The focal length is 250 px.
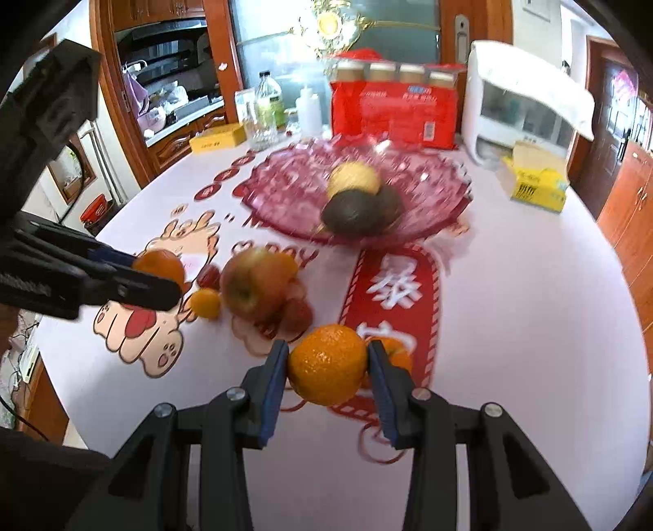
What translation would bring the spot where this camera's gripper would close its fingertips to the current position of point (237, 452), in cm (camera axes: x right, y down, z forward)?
(-2.7, 1.2, -7.4)

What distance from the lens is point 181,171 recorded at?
0.541 metres

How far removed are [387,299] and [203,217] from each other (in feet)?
1.060

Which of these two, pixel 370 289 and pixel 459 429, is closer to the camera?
pixel 459 429

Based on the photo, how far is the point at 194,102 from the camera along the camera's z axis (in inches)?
48.84

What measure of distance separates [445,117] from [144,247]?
2.148 ft

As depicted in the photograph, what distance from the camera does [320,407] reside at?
185 mm

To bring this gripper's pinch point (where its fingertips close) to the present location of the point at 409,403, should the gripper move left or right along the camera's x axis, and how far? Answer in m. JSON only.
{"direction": "right", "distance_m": 0.026}

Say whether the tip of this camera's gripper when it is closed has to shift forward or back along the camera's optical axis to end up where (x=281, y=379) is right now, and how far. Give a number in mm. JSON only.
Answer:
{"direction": "back", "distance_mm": 29}

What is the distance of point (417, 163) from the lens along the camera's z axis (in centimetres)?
32.8

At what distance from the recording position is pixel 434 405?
69mm

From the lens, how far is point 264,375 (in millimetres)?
90

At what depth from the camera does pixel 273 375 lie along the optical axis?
91mm

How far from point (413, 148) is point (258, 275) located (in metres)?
0.304

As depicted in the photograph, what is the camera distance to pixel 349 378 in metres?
0.101

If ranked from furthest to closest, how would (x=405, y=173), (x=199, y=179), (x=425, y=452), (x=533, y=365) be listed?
1. (x=199, y=179)
2. (x=405, y=173)
3. (x=533, y=365)
4. (x=425, y=452)

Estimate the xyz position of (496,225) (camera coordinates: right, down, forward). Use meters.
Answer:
(0.255, -0.084, 0.306)

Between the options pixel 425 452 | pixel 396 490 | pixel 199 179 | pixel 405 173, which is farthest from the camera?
pixel 199 179

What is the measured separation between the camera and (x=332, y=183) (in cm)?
27.4

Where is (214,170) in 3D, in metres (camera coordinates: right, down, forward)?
(-0.263, -0.259, 0.500)

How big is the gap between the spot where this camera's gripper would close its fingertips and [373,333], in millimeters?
104

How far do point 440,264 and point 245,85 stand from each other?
2.650 feet

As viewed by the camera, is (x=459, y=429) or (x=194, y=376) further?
(x=194, y=376)

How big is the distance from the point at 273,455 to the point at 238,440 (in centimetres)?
13.4

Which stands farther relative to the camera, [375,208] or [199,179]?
[199,179]

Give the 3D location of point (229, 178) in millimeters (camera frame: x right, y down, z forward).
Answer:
(-203, -213, 457)

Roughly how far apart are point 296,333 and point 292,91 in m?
0.680
